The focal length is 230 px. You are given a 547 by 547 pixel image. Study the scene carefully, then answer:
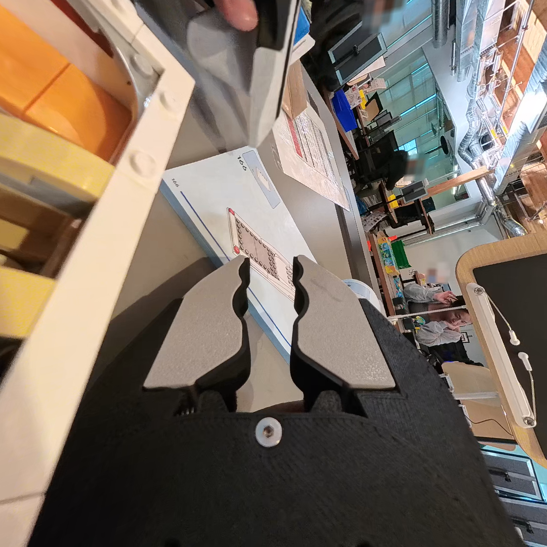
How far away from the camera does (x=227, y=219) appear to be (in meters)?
0.16

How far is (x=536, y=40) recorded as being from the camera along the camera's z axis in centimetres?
350.8

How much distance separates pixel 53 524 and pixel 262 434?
0.04 m

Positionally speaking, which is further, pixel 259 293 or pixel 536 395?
pixel 536 395

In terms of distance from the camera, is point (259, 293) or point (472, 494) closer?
point (472, 494)

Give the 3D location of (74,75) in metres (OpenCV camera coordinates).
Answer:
(-0.053, -0.052, 0.061)

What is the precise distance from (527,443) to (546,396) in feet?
0.24

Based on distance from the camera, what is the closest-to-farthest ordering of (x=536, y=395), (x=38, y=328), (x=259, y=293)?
(x=38, y=328) < (x=259, y=293) < (x=536, y=395)

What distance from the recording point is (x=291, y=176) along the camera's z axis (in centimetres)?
28.8

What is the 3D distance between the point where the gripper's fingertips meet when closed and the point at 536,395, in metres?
0.47

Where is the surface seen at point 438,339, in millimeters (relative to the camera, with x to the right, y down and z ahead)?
(1344, 537, 1868)

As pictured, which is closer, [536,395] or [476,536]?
[476,536]

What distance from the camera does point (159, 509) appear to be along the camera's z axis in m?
0.04

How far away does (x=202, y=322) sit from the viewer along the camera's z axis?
0.271 feet

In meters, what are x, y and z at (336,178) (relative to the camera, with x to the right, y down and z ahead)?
(0.133, -0.199, 0.480)

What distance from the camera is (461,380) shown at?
1399 mm

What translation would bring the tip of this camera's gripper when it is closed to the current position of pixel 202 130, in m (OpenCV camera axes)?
(-0.053, -0.099, 0.028)

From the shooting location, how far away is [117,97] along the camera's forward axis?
0.07 meters

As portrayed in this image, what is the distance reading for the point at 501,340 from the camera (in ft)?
1.15

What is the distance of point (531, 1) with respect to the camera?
299.1 cm

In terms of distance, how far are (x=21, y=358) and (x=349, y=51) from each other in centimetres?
216.9

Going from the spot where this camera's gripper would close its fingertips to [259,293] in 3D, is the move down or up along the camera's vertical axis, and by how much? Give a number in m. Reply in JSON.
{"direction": "down", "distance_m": 0.023}

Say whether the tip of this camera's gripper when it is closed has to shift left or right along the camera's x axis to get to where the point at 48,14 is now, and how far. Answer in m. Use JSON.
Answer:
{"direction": "left", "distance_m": 0.052}

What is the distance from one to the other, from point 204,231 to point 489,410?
68.48 inches

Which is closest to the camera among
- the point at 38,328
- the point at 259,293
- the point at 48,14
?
the point at 38,328

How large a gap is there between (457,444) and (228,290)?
0.271ft

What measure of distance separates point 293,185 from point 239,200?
0.13m
